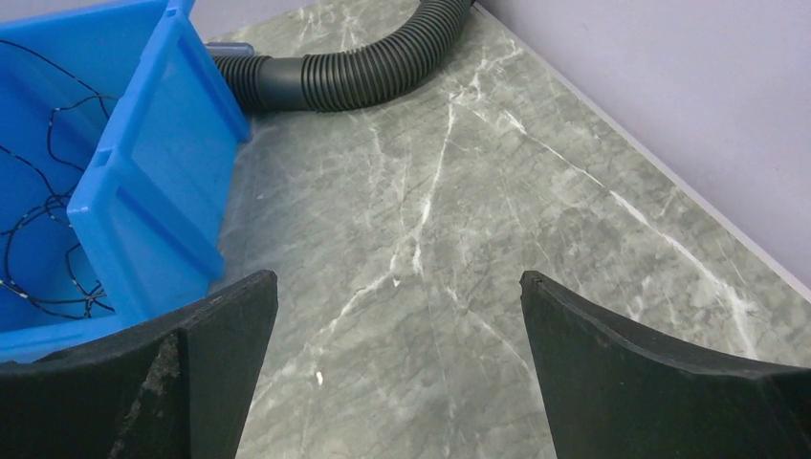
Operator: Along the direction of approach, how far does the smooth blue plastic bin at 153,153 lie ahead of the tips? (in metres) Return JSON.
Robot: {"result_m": 0.099}
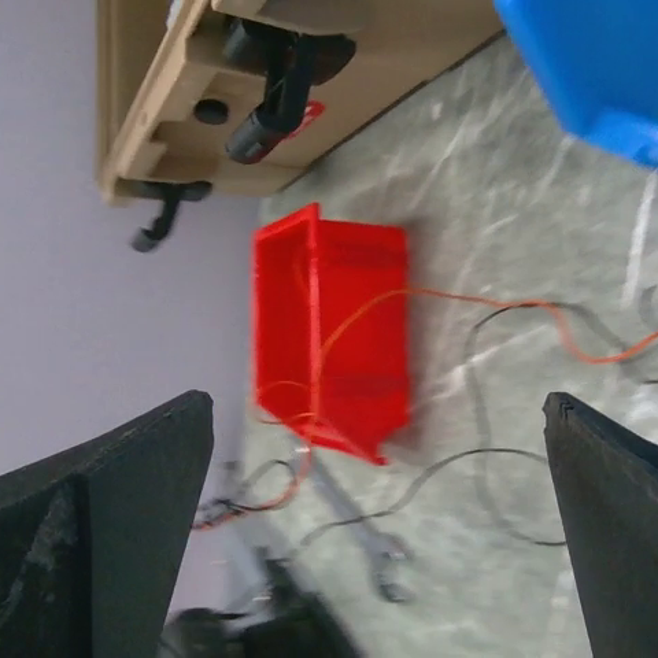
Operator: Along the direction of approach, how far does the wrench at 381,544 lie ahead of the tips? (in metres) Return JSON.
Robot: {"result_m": 0.087}
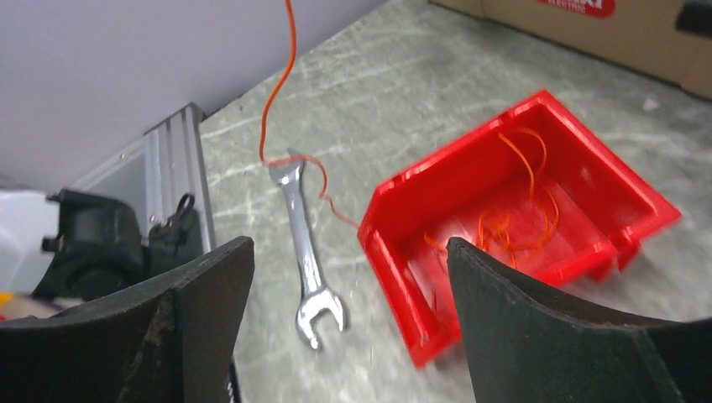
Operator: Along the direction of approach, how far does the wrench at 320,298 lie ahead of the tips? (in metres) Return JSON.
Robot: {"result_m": 0.065}
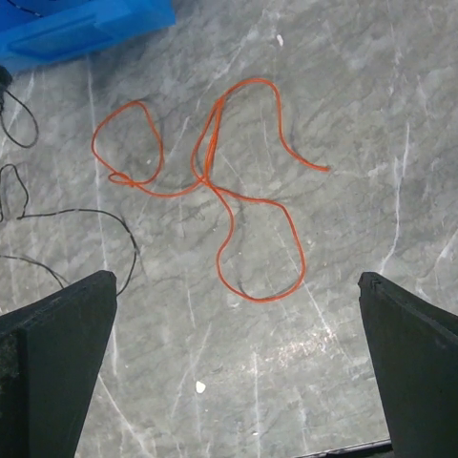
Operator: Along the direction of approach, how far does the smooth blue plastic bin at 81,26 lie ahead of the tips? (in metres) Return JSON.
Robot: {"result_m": 0.181}
